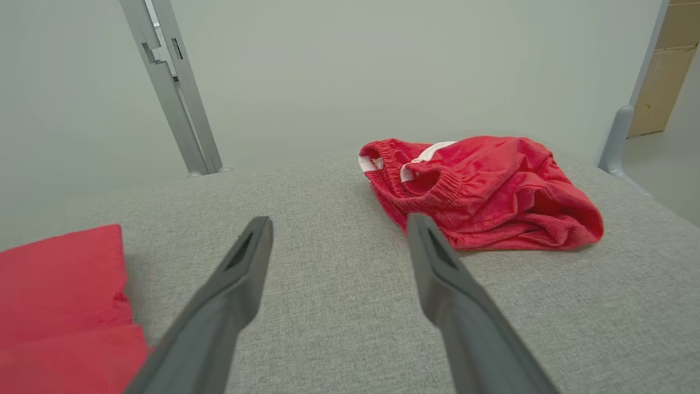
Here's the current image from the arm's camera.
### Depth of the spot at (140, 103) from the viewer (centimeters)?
62.6 cm.

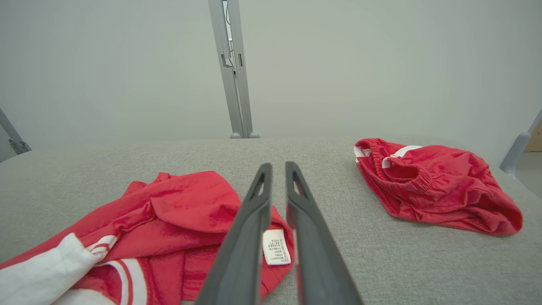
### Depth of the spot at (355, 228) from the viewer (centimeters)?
23.7 cm.

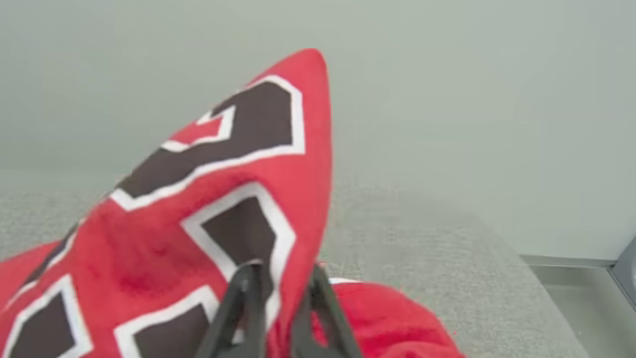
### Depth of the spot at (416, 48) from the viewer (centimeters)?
63.6 cm.

